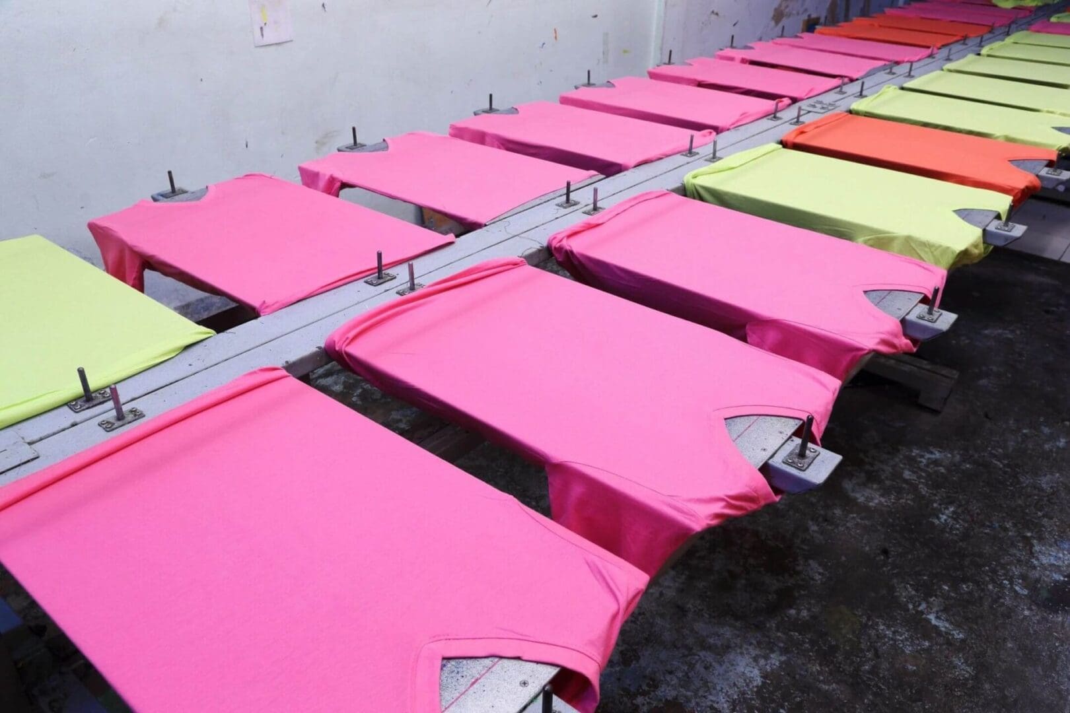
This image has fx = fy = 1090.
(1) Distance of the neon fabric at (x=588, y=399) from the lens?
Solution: approx. 1.35 meters
